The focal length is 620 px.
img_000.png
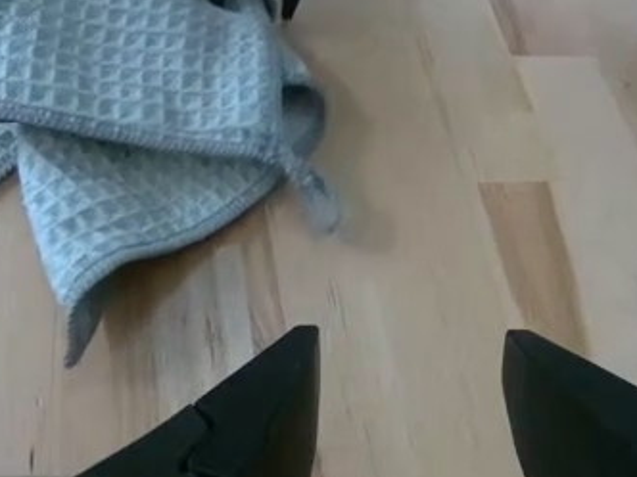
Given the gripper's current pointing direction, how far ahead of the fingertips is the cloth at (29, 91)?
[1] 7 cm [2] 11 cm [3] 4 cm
2
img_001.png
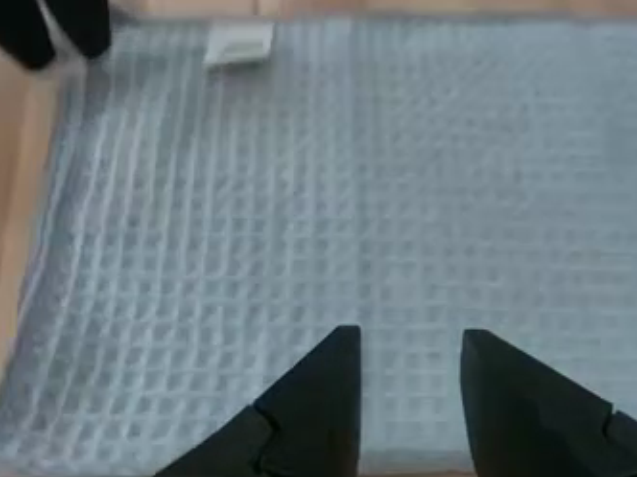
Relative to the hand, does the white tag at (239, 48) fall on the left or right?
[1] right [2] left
2
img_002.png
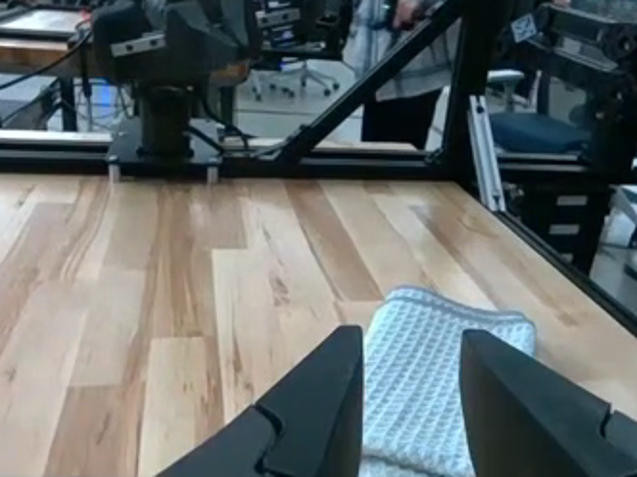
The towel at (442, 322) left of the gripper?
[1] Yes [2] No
2
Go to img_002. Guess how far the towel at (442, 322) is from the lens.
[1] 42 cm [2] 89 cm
1
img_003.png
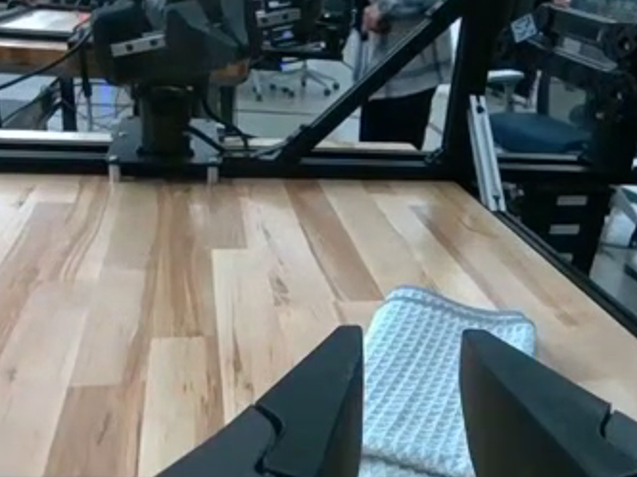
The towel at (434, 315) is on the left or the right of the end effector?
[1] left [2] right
2
